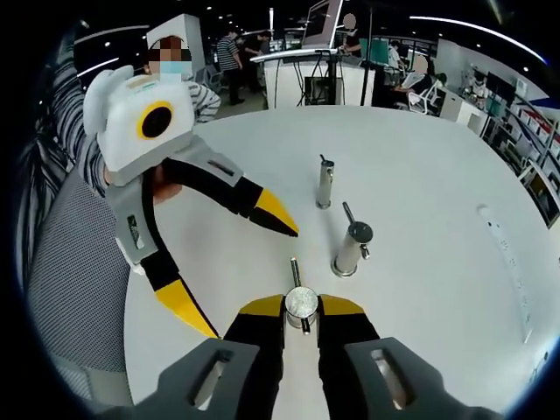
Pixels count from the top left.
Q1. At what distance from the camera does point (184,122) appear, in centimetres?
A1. 10 centimetres.

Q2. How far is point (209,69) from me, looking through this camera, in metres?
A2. 2.89 metres.

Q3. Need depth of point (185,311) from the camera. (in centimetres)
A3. 9 centimetres.

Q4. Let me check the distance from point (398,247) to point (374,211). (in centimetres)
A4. 6 centimetres.

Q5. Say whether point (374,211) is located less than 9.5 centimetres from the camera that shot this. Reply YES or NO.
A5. NO.

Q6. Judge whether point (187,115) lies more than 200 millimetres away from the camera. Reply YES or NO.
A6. NO.

